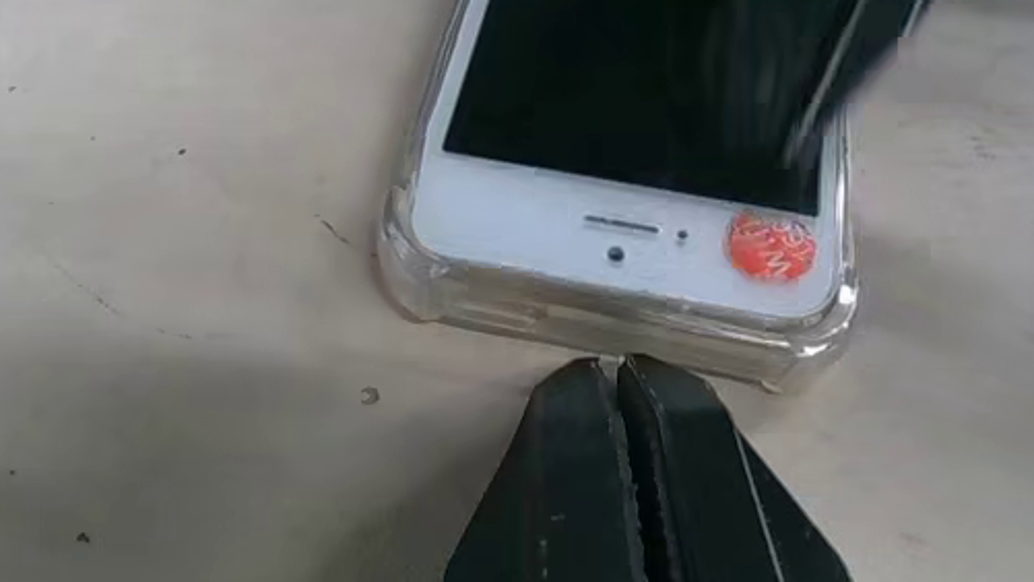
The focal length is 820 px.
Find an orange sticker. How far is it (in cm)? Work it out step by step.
Pixel: (770, 250)
Edge pixels: (727, 241), (815, 257)
Apparent size = √((815 - 727)² + (257 - 241)²) = 89 px
Actual size ≈ 1.1 cm
Depth = focal length × actual size / apparent size = 820 × 1.1 / 89 = 10.1 cm
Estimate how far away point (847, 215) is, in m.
0.109
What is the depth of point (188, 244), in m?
0.108
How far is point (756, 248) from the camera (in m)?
0.103
